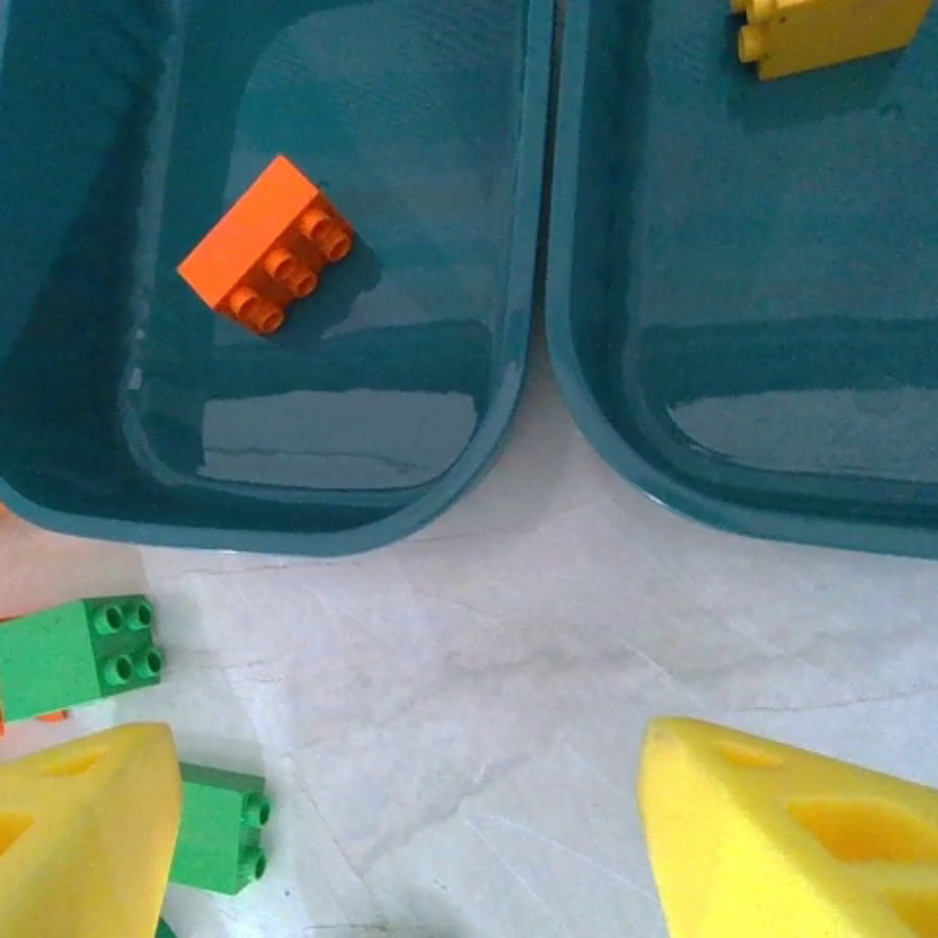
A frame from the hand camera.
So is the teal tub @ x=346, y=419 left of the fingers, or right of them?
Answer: Left.
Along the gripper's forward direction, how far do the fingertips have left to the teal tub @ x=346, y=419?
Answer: 0.163 m.
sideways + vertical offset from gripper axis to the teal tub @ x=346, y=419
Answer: Left 0.017 m / down 0.022 m.
